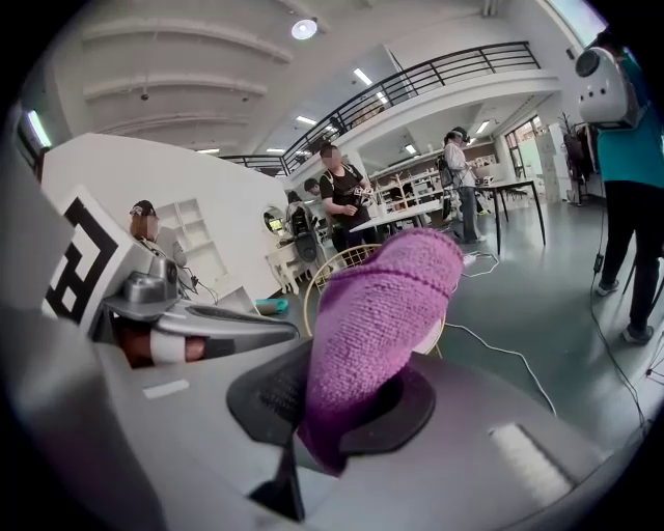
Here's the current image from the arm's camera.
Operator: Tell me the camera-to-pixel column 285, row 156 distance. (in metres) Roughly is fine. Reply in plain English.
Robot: Maybe 4.9 metres.
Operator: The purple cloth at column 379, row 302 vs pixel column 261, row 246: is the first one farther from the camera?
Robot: No
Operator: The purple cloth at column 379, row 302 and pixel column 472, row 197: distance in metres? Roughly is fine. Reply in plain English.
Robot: They're about 2.3 metres apart.
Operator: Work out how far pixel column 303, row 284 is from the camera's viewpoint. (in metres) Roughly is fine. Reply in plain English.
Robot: 2.7 metres.
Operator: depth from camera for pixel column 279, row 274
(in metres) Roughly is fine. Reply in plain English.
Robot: 2.6 metres, roughly.
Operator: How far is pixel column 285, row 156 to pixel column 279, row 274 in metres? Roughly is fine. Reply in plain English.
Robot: It comes to 4.7 metres.
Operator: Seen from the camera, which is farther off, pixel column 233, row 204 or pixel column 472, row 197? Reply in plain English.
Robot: The farther one is pixel column 233, row 204.
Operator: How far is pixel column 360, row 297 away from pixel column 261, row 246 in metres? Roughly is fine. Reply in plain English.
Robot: Roughly 2.7 metres in a straight line.
